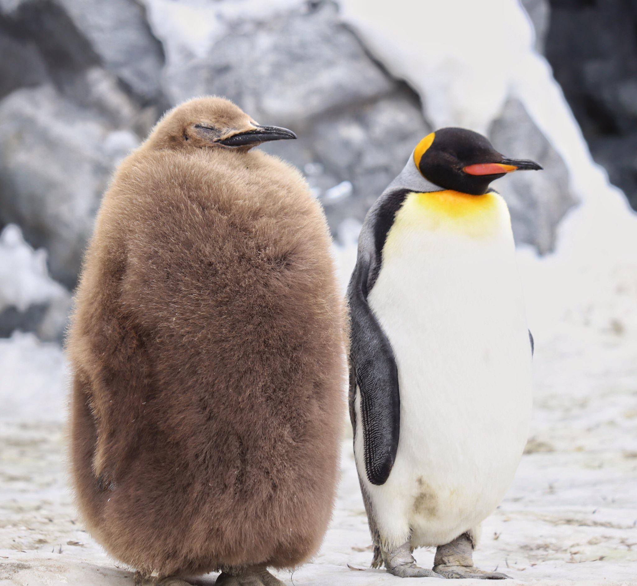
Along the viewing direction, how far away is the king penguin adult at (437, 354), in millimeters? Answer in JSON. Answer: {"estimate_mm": 1970}
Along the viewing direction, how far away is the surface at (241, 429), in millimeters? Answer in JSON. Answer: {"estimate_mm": 1641}
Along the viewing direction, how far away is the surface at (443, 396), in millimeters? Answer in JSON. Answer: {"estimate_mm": 1958}
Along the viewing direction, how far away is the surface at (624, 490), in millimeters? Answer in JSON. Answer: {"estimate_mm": 2606}
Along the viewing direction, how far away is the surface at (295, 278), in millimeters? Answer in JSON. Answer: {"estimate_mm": 1688}
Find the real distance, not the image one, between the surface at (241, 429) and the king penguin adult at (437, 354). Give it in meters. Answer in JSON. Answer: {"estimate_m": 0.480}
